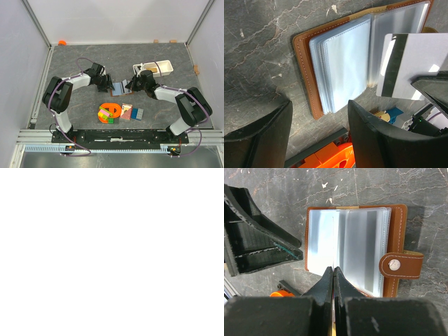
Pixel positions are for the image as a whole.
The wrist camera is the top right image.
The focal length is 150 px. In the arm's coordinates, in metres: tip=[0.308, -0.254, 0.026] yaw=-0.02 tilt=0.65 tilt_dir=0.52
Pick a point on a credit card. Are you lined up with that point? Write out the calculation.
Credit card: at (422, 60)
Where the gripper would land if it went straight down: (314, 98)
Error right in the image ≈ 0.094 m
Error up in the image ≈ 0.037 m
Image right, in the arm's axes = (cos(yaw), sin(yaw)) = (cos(-0.02), sin(-0.02)) = (1.000, -0.020)
Image up, in the arm's axes = (-sin(yaw), cos(yaw)) = (0.020, 1.000)
Move = error right × image right + error up × image up = 0.094 × (1.000, -0.020) + 0.037 × (0.020, 1.000) = (0.095, 0.035) m
New position = tip + move = (0.308, -0.254) + (0.095, 0.035) = (0.403, -0.219) m
Distance to move = √(0.095² + 0.035²) = 0.101 m
Lined up (within 0.02 m)? 0.101 ≥ 0.02, so no
